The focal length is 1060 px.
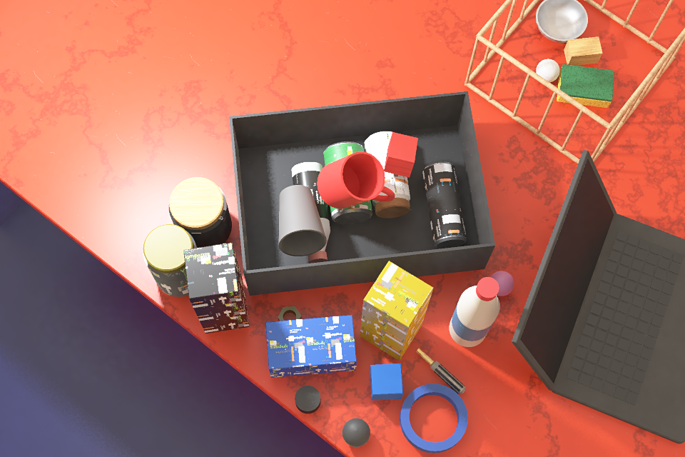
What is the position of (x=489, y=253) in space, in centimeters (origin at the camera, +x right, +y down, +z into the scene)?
(22.5, 3.8, 162.9)

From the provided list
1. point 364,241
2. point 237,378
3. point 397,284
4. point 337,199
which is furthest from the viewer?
point 237,378

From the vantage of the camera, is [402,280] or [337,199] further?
[337,199]

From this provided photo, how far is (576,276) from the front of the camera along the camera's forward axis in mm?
1627

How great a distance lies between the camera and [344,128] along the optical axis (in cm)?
174.7

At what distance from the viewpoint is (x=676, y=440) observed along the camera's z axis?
1610mm

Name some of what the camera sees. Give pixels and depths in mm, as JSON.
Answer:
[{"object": "bowl", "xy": [561, 19], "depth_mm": 1859}, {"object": "mug", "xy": [357, 180], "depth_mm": 1675}]

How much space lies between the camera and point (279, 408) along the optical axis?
230.3 centimetres

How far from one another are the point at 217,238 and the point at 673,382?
743 millimetres

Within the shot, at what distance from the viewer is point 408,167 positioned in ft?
5.445

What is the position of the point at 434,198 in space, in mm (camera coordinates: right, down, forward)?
(147, -47, 1697)

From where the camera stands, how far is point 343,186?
1.573 m

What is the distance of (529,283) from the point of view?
1702 mm

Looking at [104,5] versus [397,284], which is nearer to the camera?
[397,284]

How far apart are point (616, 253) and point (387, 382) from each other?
1.425ft

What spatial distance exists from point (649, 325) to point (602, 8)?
1.877 ft

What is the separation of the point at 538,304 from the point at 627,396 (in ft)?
0.794

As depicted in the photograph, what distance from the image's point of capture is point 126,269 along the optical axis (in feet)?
5.593
